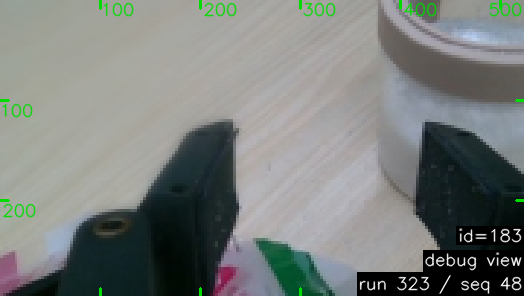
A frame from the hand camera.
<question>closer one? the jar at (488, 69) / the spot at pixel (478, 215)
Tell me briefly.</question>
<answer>The spot at pixel (478, 215), by the look of it.</answer>
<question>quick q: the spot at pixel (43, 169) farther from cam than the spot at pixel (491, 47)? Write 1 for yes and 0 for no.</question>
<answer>1</answer>
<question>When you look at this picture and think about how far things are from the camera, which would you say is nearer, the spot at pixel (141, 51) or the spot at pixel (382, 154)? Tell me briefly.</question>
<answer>The spot at pixel (382, 154) is nearer.</answer>
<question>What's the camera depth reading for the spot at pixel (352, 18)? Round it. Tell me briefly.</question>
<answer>It's 11 in away.</answer>
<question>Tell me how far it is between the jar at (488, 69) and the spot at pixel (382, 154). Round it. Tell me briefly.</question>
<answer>Approximately 3 in.</answer>
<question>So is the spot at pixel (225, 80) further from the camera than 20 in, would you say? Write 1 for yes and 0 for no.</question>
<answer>0</answer>
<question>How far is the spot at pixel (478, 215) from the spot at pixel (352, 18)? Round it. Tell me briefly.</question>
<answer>It's about 9 in.</answer>
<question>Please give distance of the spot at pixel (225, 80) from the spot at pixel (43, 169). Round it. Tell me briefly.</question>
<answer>Just about 5 in.</answer>
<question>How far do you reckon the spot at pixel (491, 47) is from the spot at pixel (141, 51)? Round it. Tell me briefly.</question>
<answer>Around 10 in, point to point.</answer>
